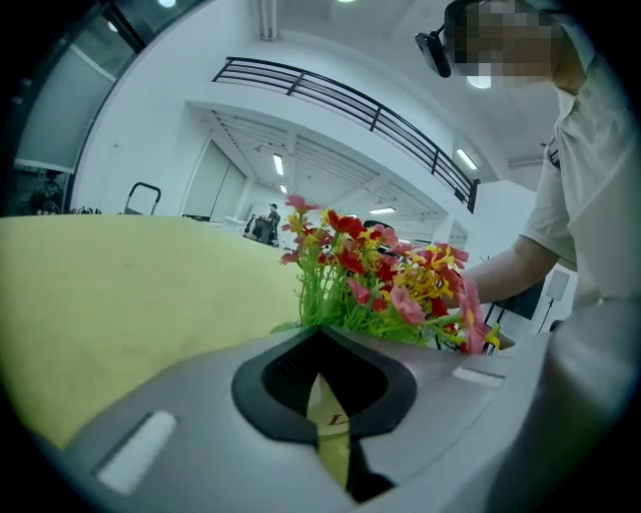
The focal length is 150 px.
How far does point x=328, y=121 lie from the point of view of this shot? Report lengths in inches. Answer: 74.0 in
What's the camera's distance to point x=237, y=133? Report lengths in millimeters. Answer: 2828 mm
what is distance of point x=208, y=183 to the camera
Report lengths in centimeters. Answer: 350.7 cm
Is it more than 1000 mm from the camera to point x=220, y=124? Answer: yep
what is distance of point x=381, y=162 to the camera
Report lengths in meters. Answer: 2.143 m
